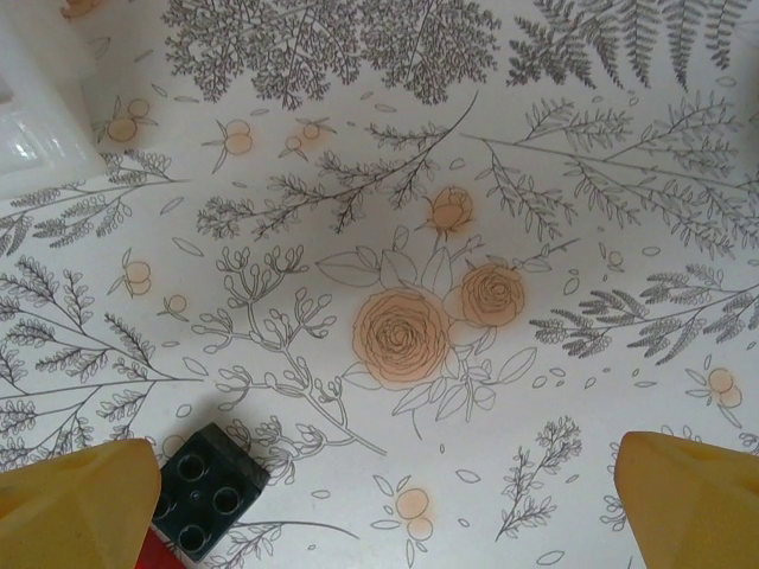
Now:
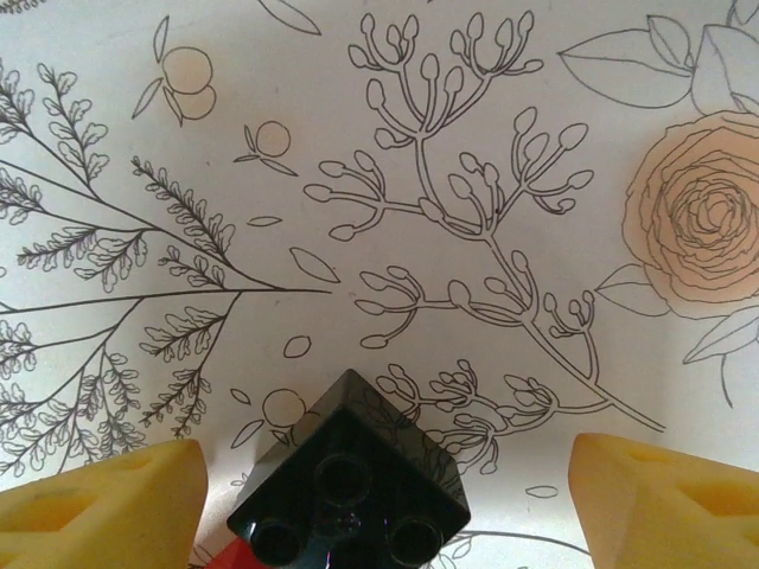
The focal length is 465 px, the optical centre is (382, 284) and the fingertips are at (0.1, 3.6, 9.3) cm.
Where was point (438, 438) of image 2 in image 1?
[260, 462]
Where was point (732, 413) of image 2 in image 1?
[422, 442]
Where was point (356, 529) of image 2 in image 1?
[199, 497]
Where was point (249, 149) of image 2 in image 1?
[165, 309]
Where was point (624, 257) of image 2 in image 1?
[355, 359]
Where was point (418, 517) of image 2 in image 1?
[228, 487]
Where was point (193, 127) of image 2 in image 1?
[138, 298]
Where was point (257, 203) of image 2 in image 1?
[167, 335]
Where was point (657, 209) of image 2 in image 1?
[369, 334]
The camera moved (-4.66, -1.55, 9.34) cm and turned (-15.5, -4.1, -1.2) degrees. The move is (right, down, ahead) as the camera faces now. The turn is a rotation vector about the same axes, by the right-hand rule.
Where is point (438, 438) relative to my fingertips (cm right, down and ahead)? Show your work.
Match in image 1: (260, 462)
Lens distortion: small
Corrected for the turn = (260, 462) rotated by (15.5, 4.1, 1.2) degrees = (299, 325)
Shift in x = 299 - 438 = -139 px
Pixels from centre = 299 - 382 = -83 px
Depth = (focal length * move right - pixels from centre * move ahead) / shift = (465 * (-4.66) - (-83) * 9.34) / (-139) = (-2166.9 - (-775.22)) / (-139) = -1391.68 / (-139) = 10.0 cm
Right of the camera = (x - centre x) * depth / focal length = (438 - 382) * 10.0 / 465 = 1.2 cm
Down from the camera = (y - centre y) * depth / focal length = (438 - 284) * 10.0 / 465 = 3.3 cm
Offset = (right, down, depth) - fingertips = (1.2, 3.3, 10.0) - (0.1, 3.6, 9.3) = (1.1, -0.3, 0.7) cm
Between the fingers? maybe
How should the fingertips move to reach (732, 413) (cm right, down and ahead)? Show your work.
Match in image 1: (422, 442)
Lens distortion: small
Corrected for the turn = (422, 442) rotated by (15.5, 4.1, 1.2) degrees = (451, 312)
Shift in x = 451 - 732 = -281 px
Pixels from centre = 451 - 382 = 69 px
Depth = (focal length * move right - pixels from centre * move ahead) / shift = (465 * (-4.66) - 69 * 9.34) / (-281) = (-2166.9 - 644.46) / (-281) = -2811.36 / (-281) = 10.0 cm
Right of the camera = (x - centre x) * depth / focal length = (732 - 382) * 10.0 / 465 = 7.5 cm
Down from the camera = (y - centre y) * depth / focal length = (413 - 284) * 10.0 / 465 = 2.8 cm
Offset = (right, down, depth) - fingertips = (7.5, 2.8, 10.0) - (0.1, 3.6, 9.3) = (7.4, -0.8, 0.7) cm
Between the fingers? no
